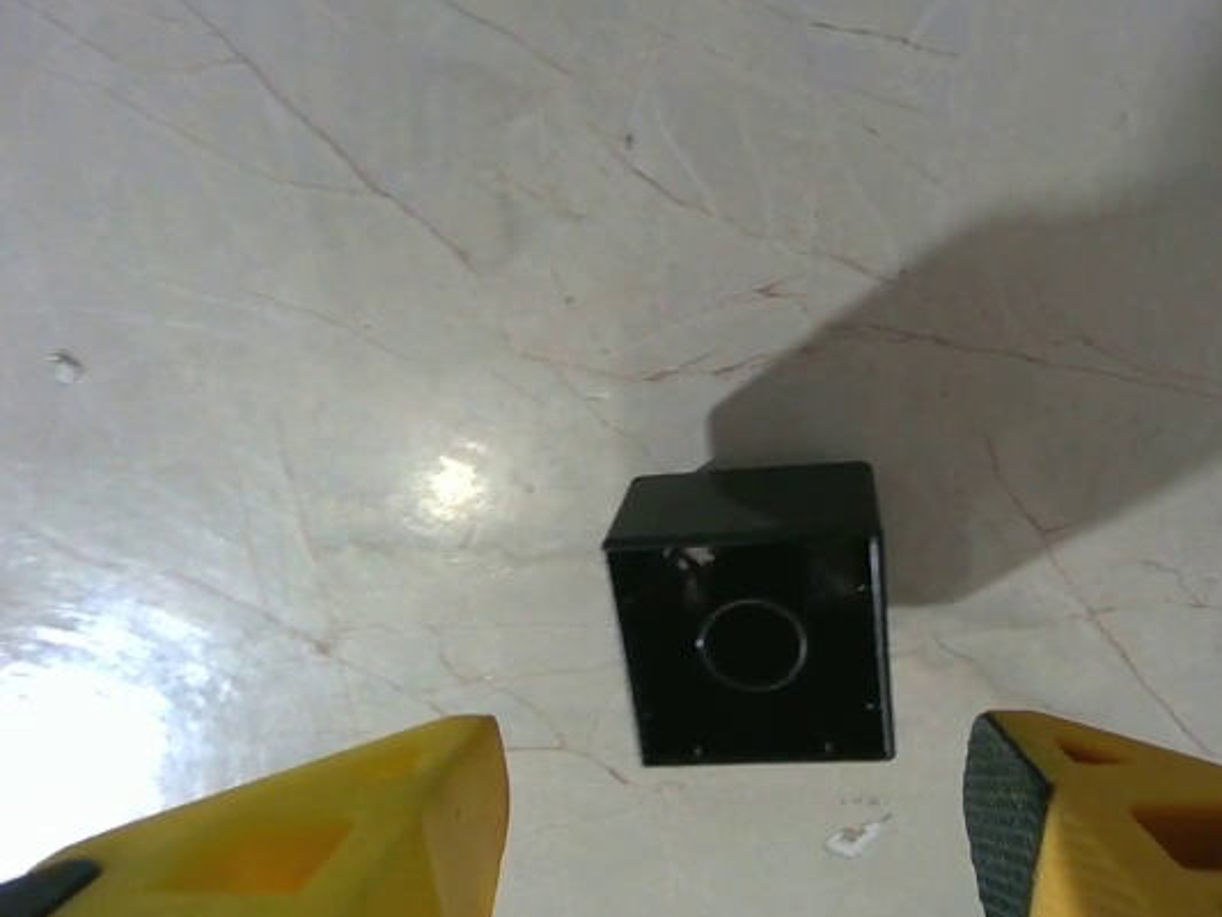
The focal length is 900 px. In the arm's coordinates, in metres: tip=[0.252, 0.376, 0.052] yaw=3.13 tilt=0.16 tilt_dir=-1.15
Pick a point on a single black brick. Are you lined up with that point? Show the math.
Single black brick: at (755, 613)
Spot straight below the gripper: (745, 675)
Gap right in the image: about 0.002 m
Gap up in the image: about 0.009 m
Image right, in the arm's axes = (cos(yaw), sin(yaw)) = (cos(3.13), sin(3.13)) = (-1.000, 0.012)
Image up, in the arm's axes = (-sin(yaw), cos(yaw)) = (-0.012, -1.000)
Move = gap right * image right + gap up * image up = 0.002 * (-1.000, 0.012) + 0.009 * (-0.012, -1.000) = (-0.002, -0.009) m
Target = tip + move = (0.252, 0.376) + (-0.002, -0.009) = (0.250, 0.367) m
Distance to move = sqrt((-0.002)^2 + (-0.009)^2) = 0.009 m
Lined up (within 0.02 m)? 0.009 < 0.02, so yes
